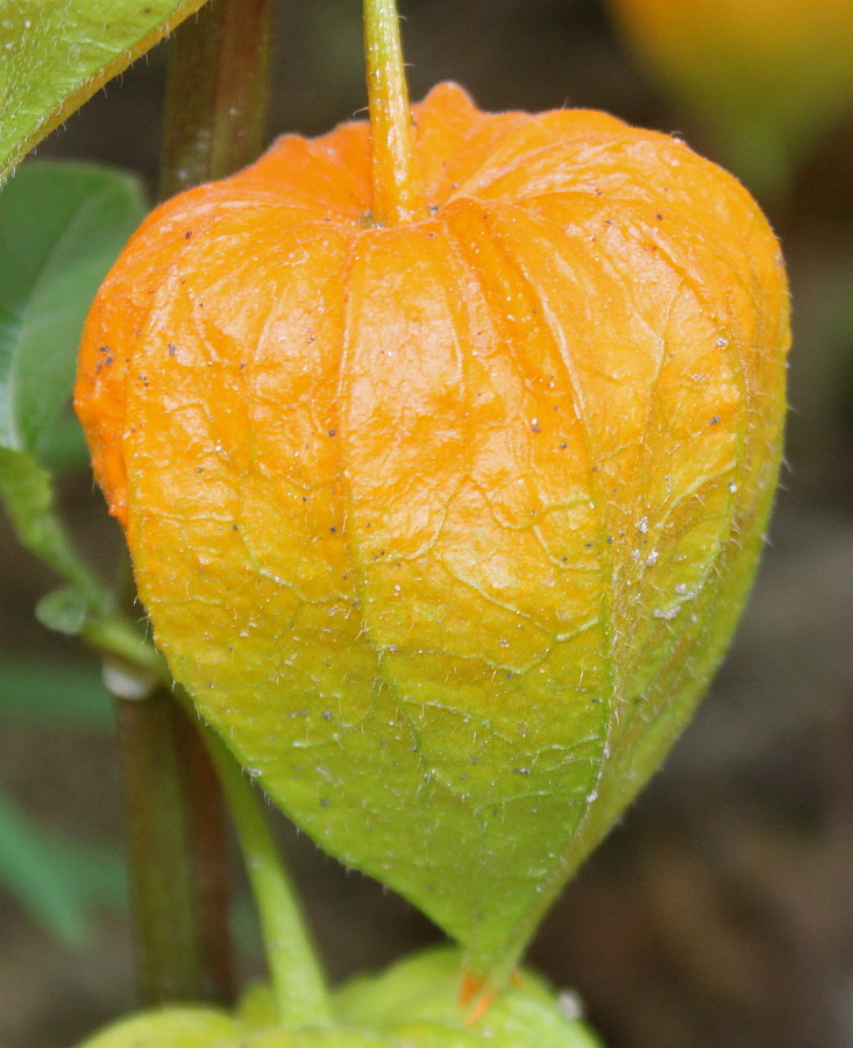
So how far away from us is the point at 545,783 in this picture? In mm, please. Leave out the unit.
117

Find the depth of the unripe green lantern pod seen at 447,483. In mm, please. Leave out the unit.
109

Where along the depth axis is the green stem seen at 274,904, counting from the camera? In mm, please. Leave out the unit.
141

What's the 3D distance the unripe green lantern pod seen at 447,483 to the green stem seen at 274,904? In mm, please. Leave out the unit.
45

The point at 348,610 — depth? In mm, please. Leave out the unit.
112

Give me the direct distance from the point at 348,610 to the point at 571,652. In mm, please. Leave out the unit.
13

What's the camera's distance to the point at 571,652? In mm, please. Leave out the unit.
113

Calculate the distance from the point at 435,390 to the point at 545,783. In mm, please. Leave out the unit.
25

